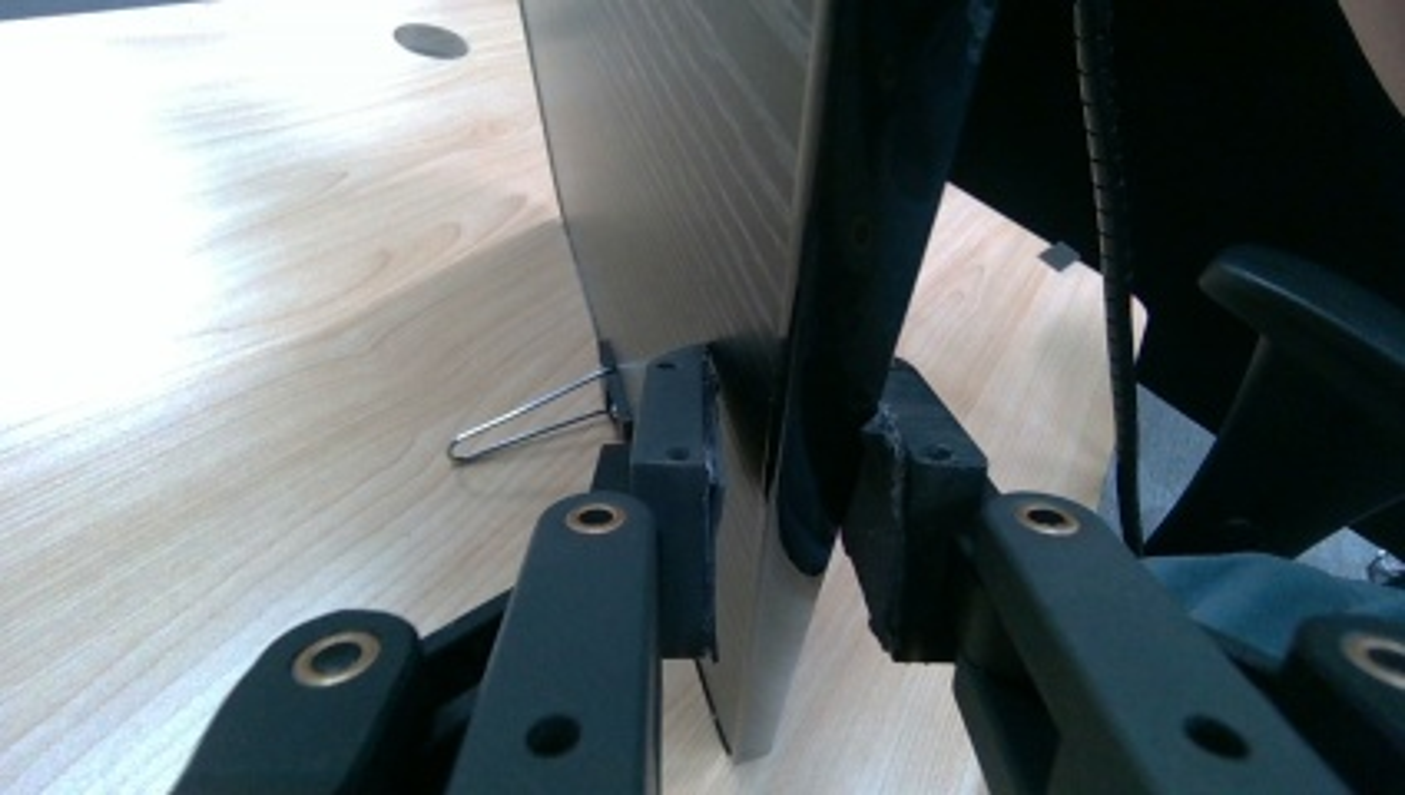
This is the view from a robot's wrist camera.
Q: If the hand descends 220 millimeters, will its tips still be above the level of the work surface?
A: No
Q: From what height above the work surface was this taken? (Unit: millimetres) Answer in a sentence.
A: The lens's height over the work surface is 238 millimeters.
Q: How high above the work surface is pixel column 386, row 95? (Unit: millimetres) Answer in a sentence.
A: Relative to the work surface, the height of pixel column 386, row 95 is 0 millimeters.
